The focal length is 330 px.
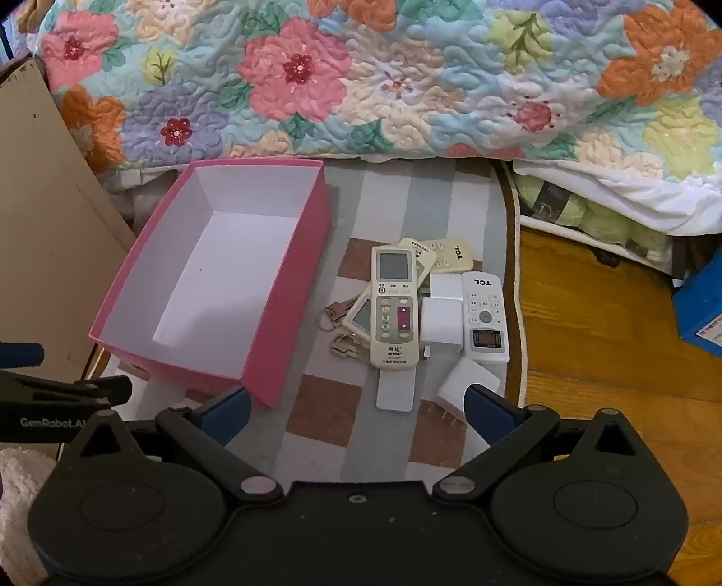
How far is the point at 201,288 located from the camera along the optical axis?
0.421 meters

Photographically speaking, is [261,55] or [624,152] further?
[261,55]

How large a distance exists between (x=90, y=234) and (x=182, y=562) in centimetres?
50.6

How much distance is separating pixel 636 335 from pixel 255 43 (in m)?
0.673

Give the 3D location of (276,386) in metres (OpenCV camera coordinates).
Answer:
(-0.082, 0.075, 0.335)

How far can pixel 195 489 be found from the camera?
0.172 ft

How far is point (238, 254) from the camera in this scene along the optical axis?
0.445m

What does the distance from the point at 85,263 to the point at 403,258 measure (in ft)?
1.450

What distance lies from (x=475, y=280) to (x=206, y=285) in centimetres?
35.1

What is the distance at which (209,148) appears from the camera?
0.416 m

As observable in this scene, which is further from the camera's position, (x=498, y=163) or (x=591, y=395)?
(x=498, y=163)

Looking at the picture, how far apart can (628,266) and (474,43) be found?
0.445m

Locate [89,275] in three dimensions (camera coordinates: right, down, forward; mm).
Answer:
(-388, -54, 376)

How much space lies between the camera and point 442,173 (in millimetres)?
460

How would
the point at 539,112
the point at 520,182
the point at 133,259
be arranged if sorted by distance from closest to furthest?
the point at 539,112
the point at 133,259
the point at 520,182

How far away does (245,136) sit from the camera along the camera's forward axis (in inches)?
16.37

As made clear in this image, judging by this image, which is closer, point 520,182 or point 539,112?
point 539,112

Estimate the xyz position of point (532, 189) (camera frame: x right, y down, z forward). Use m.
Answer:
(0.249, -0.175, 0.410)

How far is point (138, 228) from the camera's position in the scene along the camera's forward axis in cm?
49.5

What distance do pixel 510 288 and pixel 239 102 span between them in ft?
1.479

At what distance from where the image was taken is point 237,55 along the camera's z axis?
329 millimetres

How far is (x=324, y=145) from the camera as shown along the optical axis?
416 millimetres

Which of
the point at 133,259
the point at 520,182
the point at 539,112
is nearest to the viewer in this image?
the point at 539,112
